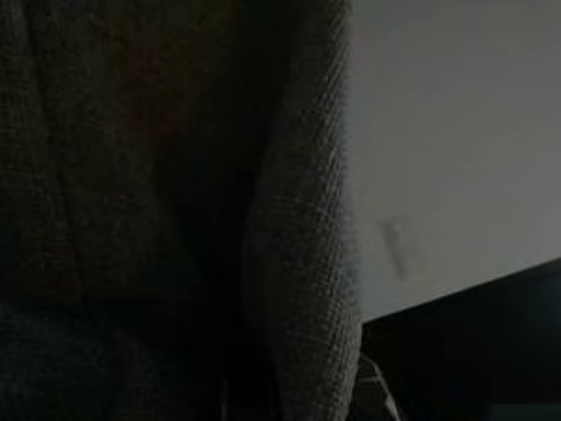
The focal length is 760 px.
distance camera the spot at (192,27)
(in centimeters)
10.0
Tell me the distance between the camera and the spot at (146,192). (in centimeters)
9.7
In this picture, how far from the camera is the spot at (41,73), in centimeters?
9.2
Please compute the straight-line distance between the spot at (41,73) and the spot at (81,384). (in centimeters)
3.8
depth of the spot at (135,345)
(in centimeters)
9.4
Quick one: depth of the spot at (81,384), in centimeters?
8.9
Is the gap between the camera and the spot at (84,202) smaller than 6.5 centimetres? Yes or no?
no
